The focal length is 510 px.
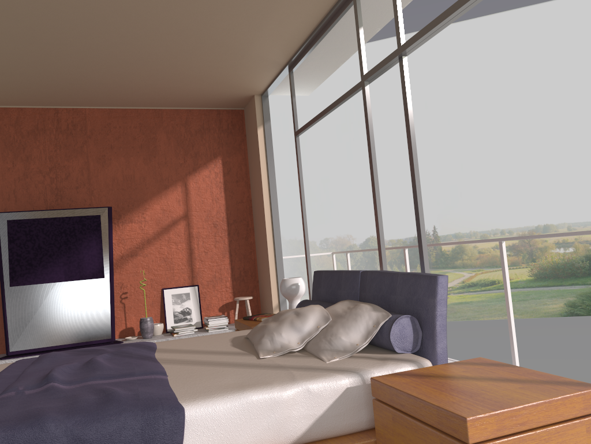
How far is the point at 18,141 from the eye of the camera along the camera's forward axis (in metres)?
6.09

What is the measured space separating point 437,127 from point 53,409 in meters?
22.0

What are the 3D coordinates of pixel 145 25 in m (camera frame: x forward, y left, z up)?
(4.38, 1.29, 1.68)

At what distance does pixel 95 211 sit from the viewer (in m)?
5.94

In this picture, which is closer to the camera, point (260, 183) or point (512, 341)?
point (512, 341)

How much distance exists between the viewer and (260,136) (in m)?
6.48

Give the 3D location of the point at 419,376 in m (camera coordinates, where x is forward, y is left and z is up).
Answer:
(2.08, -0.51, -0.63)

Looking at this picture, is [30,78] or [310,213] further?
[310,213]

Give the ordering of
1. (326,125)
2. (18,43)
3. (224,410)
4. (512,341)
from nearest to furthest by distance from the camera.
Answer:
(224,410), (512,341), (18,43), (326,125)

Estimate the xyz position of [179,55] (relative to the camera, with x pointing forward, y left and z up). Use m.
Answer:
(5.07, 1.15, 1.65)

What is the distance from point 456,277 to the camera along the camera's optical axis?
21737mm

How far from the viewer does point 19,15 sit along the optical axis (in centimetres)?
403

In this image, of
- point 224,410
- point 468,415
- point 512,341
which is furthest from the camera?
point 512,341

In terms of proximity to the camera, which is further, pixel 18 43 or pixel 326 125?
pixel 326 125

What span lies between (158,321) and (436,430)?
17.2ft

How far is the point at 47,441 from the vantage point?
69.9 inches

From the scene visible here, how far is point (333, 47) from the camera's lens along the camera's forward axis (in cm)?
521

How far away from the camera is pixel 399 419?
1927 mm

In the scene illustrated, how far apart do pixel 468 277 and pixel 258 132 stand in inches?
682

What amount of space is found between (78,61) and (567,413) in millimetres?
4990

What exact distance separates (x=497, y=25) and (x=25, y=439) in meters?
23.6

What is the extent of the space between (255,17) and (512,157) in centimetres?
1911

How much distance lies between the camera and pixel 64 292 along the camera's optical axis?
18.7ft
